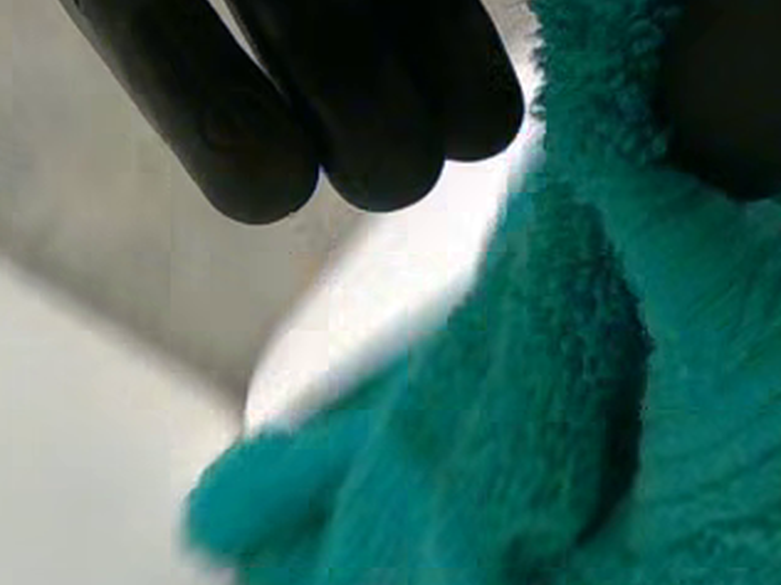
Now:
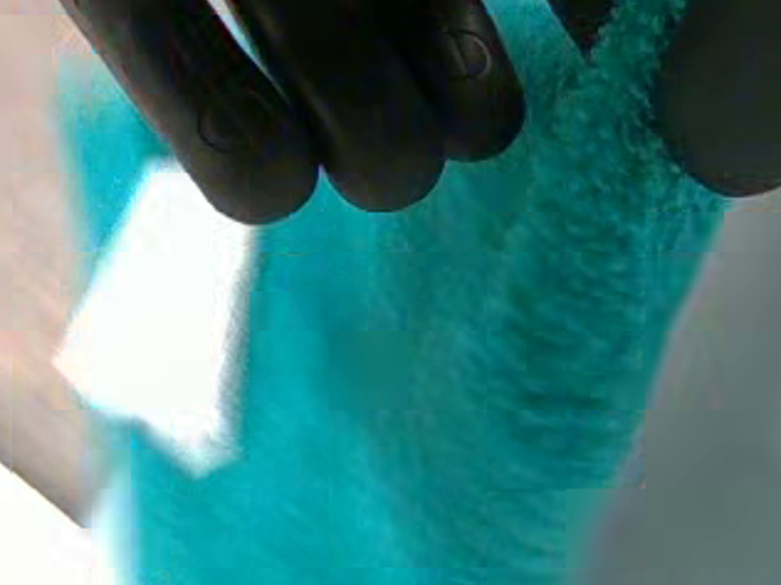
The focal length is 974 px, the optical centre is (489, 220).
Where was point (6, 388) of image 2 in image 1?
[110, 251]
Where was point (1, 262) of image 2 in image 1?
[80, 89]
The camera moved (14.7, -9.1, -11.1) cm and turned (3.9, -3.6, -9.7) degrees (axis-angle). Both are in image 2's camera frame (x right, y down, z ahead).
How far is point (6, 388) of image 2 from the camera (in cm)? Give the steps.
Same point in image 1: (110, 251)
Lens distortion: small
Without the rotation = (110, 251) rotated by (-3.9, 3.6, 9.7) degrees = (173, 258)
Disparity in x = 173 - 6 = 167 px
Pixels from centre = 173 - 489 = -316 px
Depth = (focal length × move right - pixels from centre × move ahead) / disparity = (974 × 14.7 - (-316) × (-11.1)) / 167 = (14317.8 - 3507.6) / 167 = 10810.2 / 167 = 64.7 cm
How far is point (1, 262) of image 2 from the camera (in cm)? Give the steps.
Same point in image 1: (80, 89)
Lens distortion: small
Without the rotation = (80, 89) rotated by (-3.9, 3.6, 9.7) degrees = (174, 98)
Disparity in x = 174 - 1 = 173 px
Pixels from centre = 174 - 489 = -315 px
Depth = (focal length × move right - pixels from centre × move ahead) / disparity = (974 × 14.7 - (-315) × (-11.1)) / 173 = (14317.8 - 3496.5) / 173 = 10821.3 / 173 = 62.6 cm
